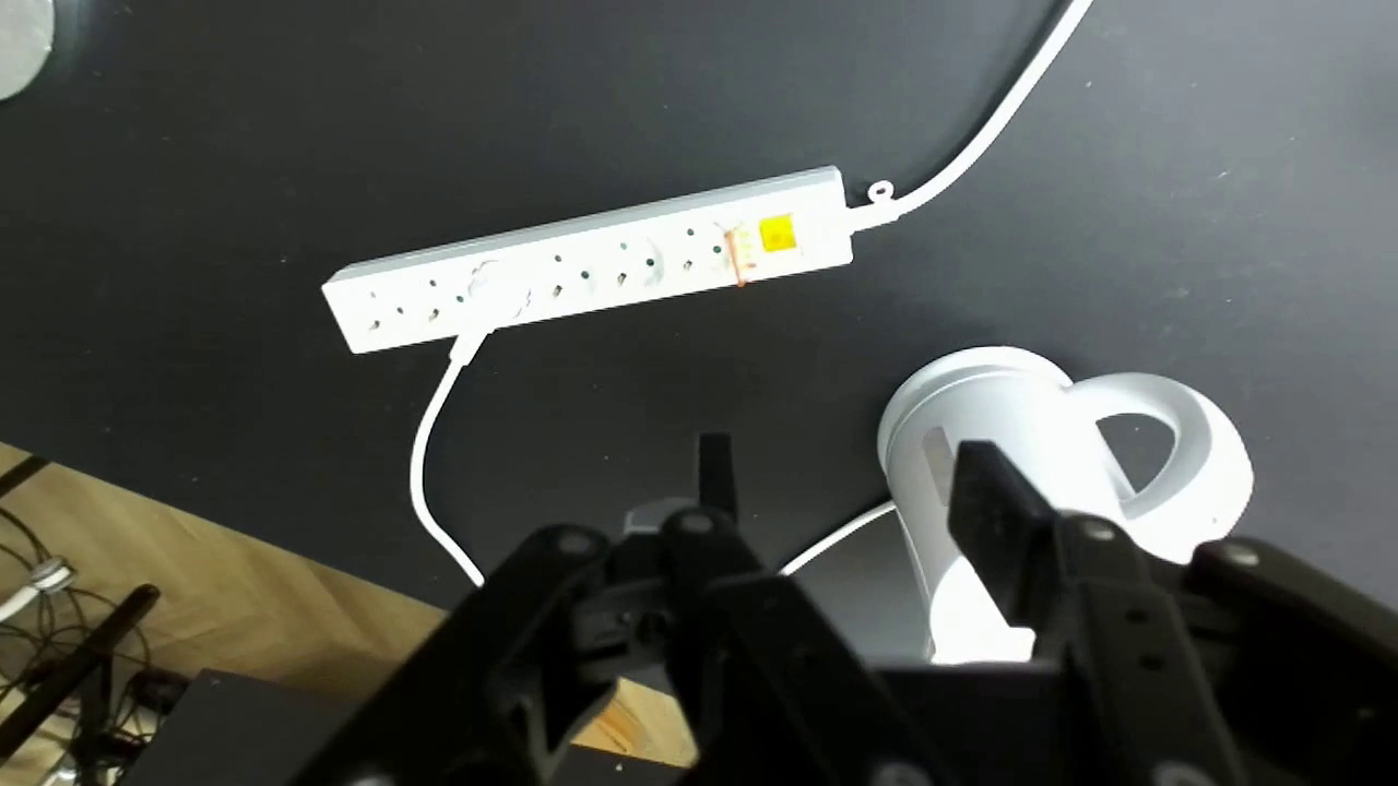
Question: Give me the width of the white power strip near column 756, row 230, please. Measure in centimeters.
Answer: 6 cm

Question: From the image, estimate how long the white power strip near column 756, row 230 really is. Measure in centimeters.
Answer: 32 cm

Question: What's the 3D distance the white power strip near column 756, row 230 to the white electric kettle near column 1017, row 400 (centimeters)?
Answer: 18 cm

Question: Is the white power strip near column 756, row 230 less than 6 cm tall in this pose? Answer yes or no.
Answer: Yes

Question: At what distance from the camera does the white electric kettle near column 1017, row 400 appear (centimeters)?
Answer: 47 cm

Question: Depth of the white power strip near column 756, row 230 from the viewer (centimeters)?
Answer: 46 cm

